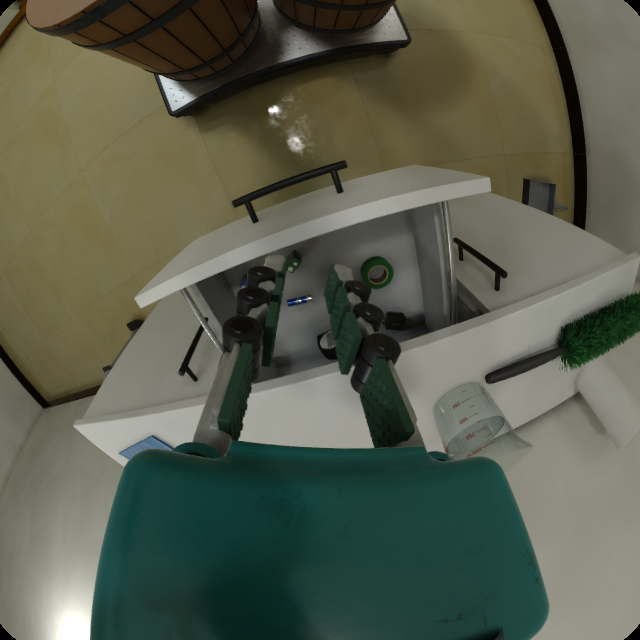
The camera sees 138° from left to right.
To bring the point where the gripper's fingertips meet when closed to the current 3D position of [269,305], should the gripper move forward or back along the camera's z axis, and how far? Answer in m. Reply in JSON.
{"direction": "back", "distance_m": 0.034}

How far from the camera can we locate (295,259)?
0.439 meters

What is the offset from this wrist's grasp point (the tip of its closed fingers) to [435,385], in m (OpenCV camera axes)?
(0.185, 0.117, 0.226)

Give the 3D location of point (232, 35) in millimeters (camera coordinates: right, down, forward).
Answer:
(-211, -685, 349)

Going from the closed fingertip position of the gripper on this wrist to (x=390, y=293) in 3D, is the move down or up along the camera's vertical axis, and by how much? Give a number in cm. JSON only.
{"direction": "up", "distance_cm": 3.9}

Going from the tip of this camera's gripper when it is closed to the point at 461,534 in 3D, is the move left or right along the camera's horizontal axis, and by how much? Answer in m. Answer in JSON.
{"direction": "right", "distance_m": 0.032}

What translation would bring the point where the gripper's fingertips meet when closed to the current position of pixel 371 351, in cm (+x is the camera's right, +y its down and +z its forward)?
(2.6, 2.8, -5.2)

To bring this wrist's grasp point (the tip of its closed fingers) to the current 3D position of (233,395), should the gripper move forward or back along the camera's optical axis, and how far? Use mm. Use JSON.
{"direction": "back", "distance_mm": 81}

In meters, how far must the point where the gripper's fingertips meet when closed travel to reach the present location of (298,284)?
0.372

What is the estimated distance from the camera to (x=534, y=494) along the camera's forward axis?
379 mm

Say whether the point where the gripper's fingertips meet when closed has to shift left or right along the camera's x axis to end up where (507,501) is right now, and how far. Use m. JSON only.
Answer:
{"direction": "right", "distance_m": 0.046}

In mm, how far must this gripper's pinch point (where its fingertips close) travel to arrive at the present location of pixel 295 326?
425

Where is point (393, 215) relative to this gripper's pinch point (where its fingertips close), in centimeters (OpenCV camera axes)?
(14.1, -17.4, 29.8)

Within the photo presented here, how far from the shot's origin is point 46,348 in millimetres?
1250

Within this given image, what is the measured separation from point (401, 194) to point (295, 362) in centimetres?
47.2

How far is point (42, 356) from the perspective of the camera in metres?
1.291

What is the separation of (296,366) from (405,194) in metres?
0.469

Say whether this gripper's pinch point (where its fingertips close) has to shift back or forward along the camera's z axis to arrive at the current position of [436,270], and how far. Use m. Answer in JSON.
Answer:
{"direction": "forward", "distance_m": 0.264}

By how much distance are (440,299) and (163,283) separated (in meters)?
0.430

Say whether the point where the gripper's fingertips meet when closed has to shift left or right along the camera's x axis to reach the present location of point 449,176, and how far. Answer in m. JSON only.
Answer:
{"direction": "right", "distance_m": 0.166}
